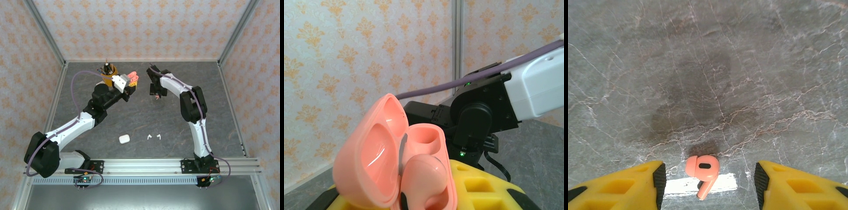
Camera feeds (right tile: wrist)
wrist-cam vertical offset from the gripper axis to the pink earbud at pixel (702, 169) (inches; positive means down): +0.4
the pink earbud at pixel (702, 169) approach depth from the fingertips (inches): 0.3
the pink earbud at pixel (702, 169) offset left or right of the jaws (inches; count right as positive): -0.2
